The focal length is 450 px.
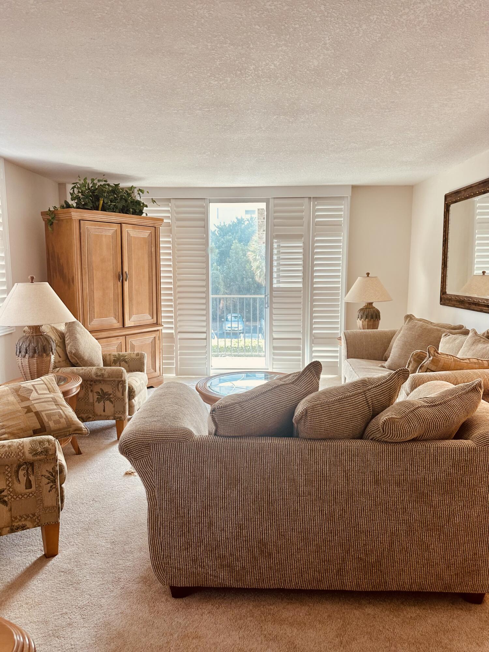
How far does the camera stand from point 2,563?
2.05 m

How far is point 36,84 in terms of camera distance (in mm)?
2375

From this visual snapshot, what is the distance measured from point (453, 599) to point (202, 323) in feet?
14.2

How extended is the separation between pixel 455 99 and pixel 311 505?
2.36 meters

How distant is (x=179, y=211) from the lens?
5.59m

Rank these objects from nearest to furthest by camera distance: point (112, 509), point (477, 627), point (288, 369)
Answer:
1. point (477, 627)
2. point (112, 509)
3. point (288, 369)

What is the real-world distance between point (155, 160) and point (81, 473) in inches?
106

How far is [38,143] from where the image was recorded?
11.6 feet

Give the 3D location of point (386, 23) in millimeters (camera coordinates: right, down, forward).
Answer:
(559, -1186, 1780)

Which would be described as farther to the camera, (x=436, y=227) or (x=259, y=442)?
(x=436, y=227)

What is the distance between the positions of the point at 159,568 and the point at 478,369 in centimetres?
200

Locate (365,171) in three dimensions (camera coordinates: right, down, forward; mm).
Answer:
(1220, -1556, 4582)

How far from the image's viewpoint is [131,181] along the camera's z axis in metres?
5.15

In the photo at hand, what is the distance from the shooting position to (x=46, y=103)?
2664mm

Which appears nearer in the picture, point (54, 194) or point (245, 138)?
point (245, 138)

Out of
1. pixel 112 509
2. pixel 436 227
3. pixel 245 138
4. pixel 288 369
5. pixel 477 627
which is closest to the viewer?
pixel 477 627

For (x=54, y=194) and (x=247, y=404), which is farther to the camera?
(x=54, y=194)

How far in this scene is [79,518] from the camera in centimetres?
242

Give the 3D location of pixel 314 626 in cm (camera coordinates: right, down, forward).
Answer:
(26, 110, 166)

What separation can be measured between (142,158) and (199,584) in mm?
3413

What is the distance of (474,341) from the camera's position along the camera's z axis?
3061mm

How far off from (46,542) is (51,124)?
8.42 feet

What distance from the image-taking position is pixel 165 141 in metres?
3.46
